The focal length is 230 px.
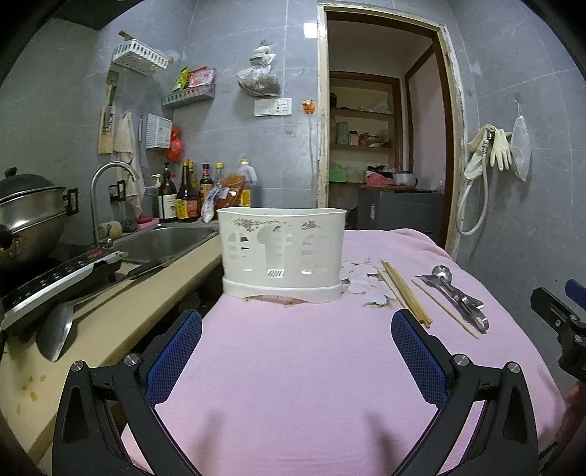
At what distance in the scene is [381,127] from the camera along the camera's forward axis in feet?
6.543

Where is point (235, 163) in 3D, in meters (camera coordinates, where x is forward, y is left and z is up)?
(0.966, 0.269, 0.384)

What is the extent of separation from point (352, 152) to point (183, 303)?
7.189ft

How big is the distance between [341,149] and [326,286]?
6.935 feet

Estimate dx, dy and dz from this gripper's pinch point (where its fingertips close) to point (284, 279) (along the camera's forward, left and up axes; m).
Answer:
(0.180, 0.013, -0.011)

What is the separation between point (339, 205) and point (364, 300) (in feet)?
6.702

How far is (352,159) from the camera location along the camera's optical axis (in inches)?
83.27

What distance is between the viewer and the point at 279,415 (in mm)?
146

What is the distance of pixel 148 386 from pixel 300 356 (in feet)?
0.609

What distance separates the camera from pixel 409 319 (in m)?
0.093

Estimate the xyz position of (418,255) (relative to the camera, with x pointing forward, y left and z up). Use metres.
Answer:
(0.498, -0.310, -0.022)

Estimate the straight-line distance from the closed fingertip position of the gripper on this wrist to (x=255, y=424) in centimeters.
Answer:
11.1

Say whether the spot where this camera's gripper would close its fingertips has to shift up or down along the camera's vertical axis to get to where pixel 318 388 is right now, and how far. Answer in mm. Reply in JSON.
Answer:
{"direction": "down", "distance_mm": 94}

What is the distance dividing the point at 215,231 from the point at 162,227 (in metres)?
0.294

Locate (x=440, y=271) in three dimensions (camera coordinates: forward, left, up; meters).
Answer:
(0.361, -0.279, -0.046)

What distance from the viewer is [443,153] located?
120.1 cm

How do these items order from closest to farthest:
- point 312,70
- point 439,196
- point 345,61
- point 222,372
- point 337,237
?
1. point 222,372
2. point 337,237
3. point 312,70
4. point 439,196
5. point 345,61

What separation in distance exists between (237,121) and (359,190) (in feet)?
3.678

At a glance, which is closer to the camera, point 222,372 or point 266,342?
point 222,372

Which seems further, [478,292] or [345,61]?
[345,61]

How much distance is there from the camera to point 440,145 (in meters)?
1.237

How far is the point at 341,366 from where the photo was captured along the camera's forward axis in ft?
0.661

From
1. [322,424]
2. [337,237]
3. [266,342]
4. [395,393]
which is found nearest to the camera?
[322,424]

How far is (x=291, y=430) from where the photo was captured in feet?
0.433

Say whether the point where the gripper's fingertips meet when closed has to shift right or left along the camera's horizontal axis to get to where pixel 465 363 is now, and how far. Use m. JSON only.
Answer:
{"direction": "right", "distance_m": 0.064}

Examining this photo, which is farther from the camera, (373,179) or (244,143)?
(373,179)

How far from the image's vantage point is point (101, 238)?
48.4 cm
